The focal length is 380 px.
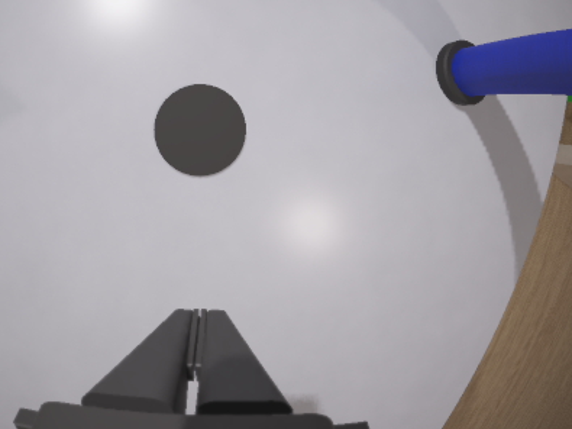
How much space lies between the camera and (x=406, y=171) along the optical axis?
1.567 ft

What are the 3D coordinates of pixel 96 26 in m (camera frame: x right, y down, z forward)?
(-0.198, -0.203, 0.340)

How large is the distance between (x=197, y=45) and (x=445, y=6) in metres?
0.35

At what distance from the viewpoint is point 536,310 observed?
1615 mm

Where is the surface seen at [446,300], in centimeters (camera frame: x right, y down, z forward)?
(24.7, 13.0, 54.3)

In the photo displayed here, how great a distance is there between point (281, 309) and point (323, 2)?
1.231ft

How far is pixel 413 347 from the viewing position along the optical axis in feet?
1.78

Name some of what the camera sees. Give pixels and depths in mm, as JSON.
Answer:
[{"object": "coaster", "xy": [200, 129], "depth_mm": 392}]

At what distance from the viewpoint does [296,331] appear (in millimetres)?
477

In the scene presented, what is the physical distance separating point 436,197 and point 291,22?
294 mm

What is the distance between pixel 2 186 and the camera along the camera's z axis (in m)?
0.34

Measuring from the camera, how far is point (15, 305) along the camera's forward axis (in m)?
0.37

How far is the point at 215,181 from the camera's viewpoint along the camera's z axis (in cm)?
41.1

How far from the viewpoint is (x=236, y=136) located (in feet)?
1.33
